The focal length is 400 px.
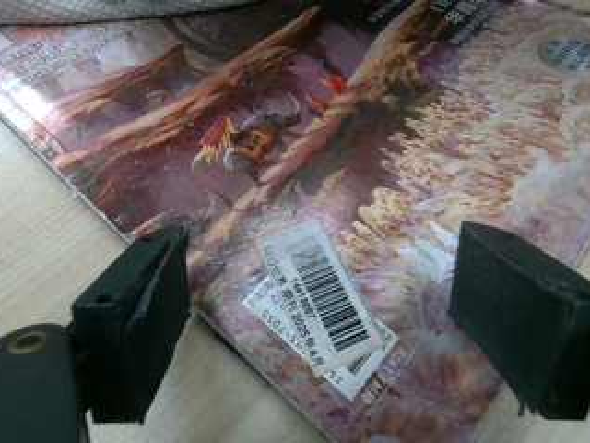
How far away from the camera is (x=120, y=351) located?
61 millimetres

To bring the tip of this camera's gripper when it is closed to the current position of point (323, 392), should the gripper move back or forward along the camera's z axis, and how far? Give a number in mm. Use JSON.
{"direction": "back", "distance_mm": 22}

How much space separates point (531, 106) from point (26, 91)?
0.596 ft

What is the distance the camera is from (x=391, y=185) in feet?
0.400

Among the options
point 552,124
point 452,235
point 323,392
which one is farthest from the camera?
point 552,124

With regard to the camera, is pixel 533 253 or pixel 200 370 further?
pixel 200 370

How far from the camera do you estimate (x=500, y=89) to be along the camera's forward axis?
144 mm

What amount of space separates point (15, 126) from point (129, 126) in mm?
41

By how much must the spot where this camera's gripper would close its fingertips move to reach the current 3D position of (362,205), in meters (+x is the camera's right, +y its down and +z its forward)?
(0.012, -0.012, 0.005)

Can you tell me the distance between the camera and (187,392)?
98mm

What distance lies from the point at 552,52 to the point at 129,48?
16.5 centimetres

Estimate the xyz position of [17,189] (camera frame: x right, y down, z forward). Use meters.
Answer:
(-0.091, -0.011, 0.130)

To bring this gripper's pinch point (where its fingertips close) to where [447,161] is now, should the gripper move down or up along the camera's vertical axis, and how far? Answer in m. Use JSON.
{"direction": "up", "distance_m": 0.027}

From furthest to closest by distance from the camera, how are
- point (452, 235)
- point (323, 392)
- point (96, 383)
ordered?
point (452, 235) > point (323, 392) > point (96, 383)

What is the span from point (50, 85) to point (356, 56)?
0.379ft

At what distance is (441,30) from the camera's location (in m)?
0.163

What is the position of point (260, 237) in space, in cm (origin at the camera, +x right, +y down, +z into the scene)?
(-1.0, 0.4, 11.3)

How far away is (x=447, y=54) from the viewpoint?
15.5 cm

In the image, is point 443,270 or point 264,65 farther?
point 264,65

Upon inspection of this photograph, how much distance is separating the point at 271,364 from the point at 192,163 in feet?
0.220

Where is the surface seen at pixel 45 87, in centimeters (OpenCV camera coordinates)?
(-9.2, -4.9, 14.6)

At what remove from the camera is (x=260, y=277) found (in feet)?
0.349

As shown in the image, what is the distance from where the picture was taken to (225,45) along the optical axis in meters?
0.159

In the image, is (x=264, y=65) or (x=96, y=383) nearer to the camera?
(x=96, y=383)

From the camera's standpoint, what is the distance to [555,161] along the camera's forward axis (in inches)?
5.00

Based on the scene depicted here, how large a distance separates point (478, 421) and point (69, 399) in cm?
8.2

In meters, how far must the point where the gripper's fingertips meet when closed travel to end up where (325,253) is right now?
0.004
